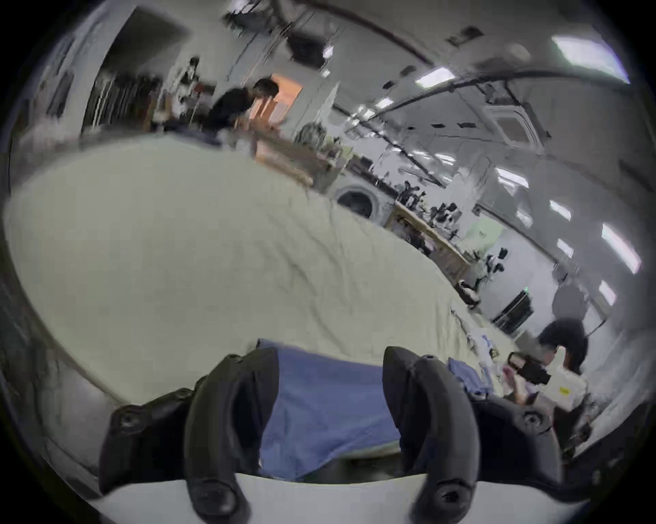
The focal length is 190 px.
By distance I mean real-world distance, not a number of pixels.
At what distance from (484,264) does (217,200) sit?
4918 mm

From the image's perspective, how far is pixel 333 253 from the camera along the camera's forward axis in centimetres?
56.5

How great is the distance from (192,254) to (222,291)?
93 millimetres

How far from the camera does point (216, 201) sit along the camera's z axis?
433mm

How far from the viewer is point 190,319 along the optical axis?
8.25 inches

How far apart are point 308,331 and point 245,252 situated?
196 millimetres

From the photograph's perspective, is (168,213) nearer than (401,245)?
Yes

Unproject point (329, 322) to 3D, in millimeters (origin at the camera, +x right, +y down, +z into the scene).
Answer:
(2, 111, 351)

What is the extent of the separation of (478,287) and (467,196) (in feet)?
13.037

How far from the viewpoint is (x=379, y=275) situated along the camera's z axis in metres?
0.623

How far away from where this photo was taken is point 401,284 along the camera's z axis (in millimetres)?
685

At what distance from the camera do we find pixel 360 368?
300 mm

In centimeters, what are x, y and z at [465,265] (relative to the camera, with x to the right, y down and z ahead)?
(179.8, 3.9, 215.2)

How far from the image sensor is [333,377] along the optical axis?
0.265 metres

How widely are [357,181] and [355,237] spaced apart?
101.7cm

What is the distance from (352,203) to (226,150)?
118.4cm

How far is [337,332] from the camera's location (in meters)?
0.341

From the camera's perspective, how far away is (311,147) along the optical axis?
158.6 cm

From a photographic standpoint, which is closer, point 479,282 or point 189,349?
point 189,349

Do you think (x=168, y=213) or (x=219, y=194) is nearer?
(x=168, y=213)

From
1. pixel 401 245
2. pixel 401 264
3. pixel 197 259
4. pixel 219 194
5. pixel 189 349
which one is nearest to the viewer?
pixel 189 349

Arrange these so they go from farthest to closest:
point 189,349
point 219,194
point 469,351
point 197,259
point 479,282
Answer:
point 479,282, point 469,351, point 219,194, point 197,259, point 189,349

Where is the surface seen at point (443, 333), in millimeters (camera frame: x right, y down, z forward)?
(403, 250, 579)
